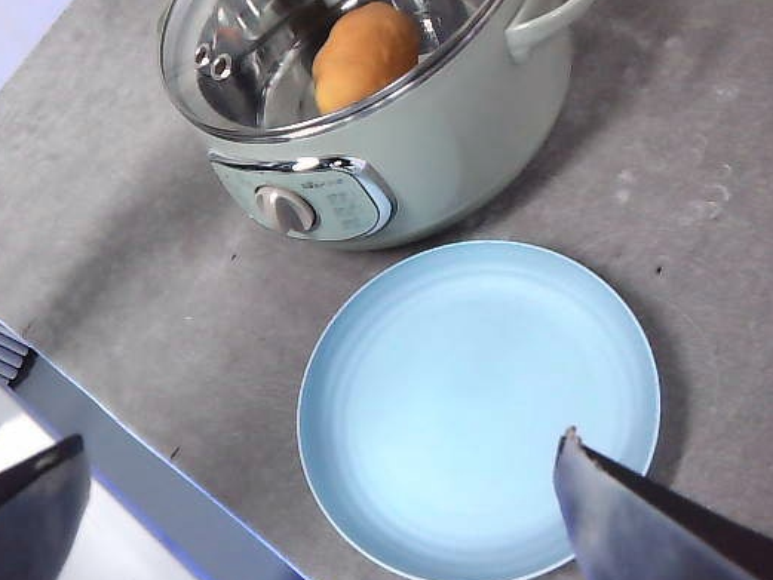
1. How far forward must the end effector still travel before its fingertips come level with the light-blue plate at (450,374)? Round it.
About 10 inches.
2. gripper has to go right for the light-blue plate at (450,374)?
Yes.
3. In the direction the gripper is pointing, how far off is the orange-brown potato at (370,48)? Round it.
About 13 inches.
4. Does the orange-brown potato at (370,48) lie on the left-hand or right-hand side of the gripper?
Right.
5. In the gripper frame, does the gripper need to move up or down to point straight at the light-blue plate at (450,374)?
Down.
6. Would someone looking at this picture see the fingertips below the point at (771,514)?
No.
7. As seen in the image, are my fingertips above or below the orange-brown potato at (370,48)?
Below.
